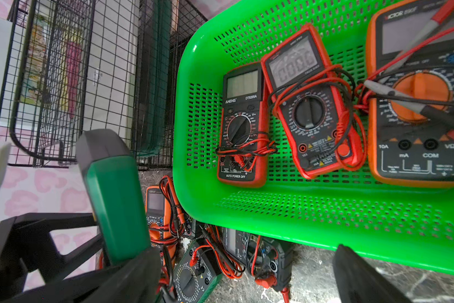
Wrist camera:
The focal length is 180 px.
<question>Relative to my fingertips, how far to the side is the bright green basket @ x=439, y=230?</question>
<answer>14.8 cm right</answer>
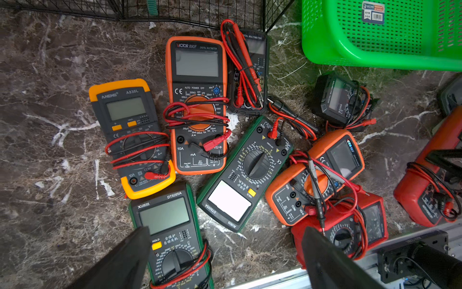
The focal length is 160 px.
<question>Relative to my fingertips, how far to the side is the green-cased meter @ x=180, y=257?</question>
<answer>6.5 cm left</answer>
